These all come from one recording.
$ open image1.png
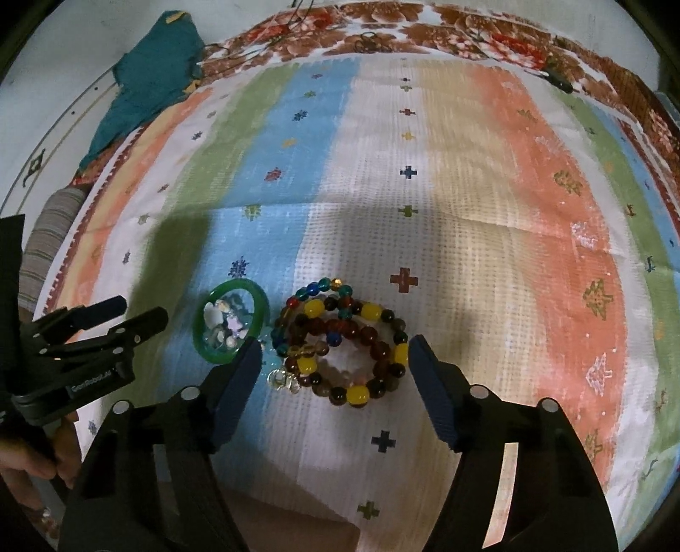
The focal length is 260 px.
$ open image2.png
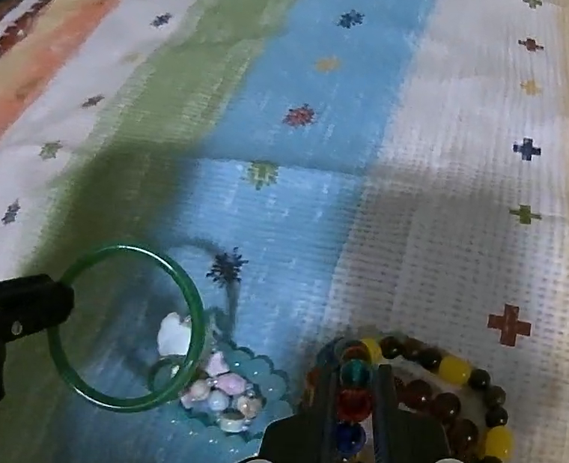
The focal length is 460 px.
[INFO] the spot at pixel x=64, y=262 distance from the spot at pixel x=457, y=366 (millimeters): 231
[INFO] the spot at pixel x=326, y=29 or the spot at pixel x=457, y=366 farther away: spot at pixel x=326, y=29
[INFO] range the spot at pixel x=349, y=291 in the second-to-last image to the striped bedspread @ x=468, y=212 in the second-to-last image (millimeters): 121
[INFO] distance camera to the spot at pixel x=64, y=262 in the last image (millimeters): 264
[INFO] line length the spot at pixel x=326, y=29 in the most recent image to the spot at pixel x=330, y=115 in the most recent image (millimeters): 103
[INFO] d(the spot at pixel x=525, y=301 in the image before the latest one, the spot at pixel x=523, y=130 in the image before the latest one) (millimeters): 238
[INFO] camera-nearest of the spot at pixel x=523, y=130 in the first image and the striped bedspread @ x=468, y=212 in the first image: striped bedspread @ x=468, y=212 in the first image
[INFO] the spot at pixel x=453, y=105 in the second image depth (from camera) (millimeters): 265
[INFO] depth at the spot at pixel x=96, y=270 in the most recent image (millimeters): 257
